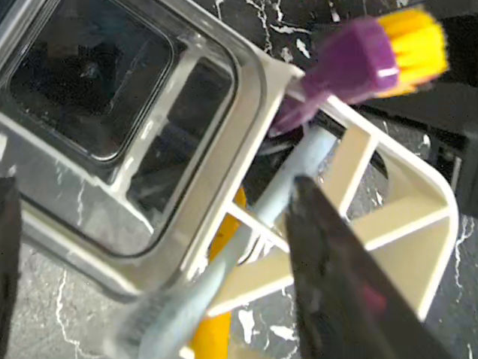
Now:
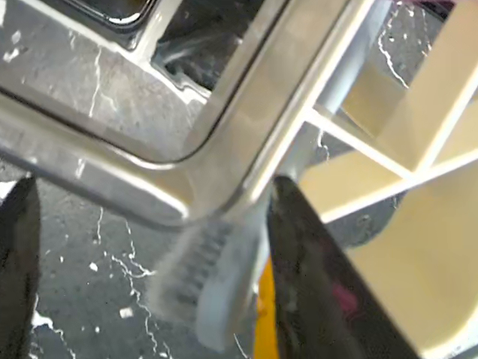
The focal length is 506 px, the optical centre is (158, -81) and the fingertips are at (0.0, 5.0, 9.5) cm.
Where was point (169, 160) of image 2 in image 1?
[130, 255]
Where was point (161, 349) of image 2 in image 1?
out of view
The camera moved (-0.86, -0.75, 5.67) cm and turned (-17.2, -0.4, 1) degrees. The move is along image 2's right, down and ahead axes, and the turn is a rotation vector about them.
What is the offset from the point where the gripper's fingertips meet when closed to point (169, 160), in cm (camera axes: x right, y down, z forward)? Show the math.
In image 1: (130, 255)
Lens distortion: small, but non-square pixels can throw off triangulation
Estimated depth ≈ 11.2 cm
Right of the camera ≈ 0.3 cm
Down from the camera ≈ 5.0 cm
From the fingertips = (right, down, depth) - fingertips = (0.3, 5.0, 11.2) - (0.0, 5.0, 9.5) = (0.3, 0.0, 1.7) cm
Between the fingers? no
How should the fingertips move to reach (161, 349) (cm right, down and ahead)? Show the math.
In image 1: out of view, so can't triangulate
Estimated depth ≈ 23.9 cm
Right of the camera ≈ 0.2 cm
Down from the camera ≈ 19.1 cm
From the fingertips = (right, down, depth) - fingertips = (0.2, 19.1, 23.9) - (0.0, 5.0, 9.5) = (0.2, 14.1, 14.4) cm
Between the fingers? no
